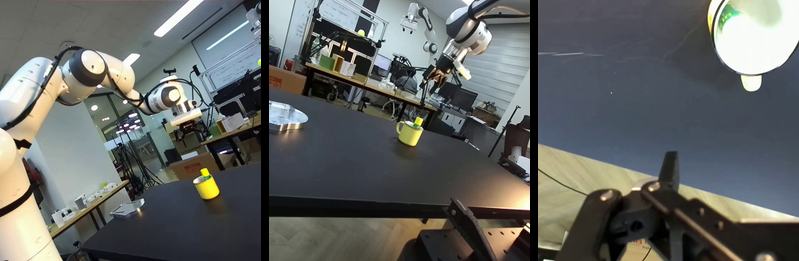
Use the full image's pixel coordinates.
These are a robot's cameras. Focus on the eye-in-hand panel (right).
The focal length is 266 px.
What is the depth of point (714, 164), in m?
0.473
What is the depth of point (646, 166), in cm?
46.1
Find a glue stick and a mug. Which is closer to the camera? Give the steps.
Glue stick: pixel (728, 15), depth ≈ 26.3 cm
Mug: pixel (752, 82), depth ≈ 31.2 cm
Depths: 26.3 < 31.2
Closer to the camera: glue stick
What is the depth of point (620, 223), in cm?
10.5
